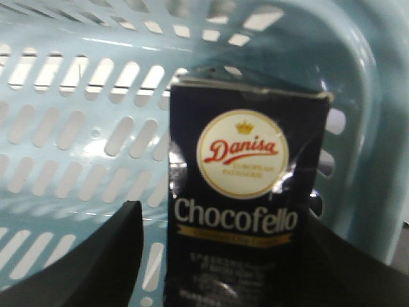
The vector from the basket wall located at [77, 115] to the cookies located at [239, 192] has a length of 0.18 m.
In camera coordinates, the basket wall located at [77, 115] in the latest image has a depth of 0.23 m.
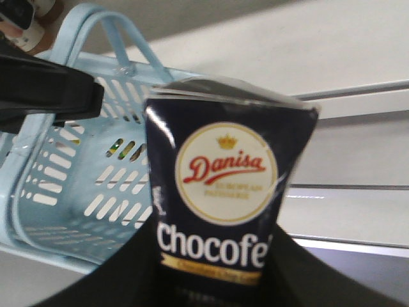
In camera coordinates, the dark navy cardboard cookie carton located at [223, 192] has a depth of 0.07 m.
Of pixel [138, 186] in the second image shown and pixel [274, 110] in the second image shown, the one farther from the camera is pixel [138, 186] in the second image shown.
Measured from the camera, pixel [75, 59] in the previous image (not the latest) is 0.22 m away.
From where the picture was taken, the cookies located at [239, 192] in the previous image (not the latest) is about 0.09 m away.
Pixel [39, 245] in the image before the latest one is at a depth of 0.22 m.
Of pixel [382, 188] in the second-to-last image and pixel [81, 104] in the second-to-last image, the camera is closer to pixel [382, 188] in the second-to-last image.
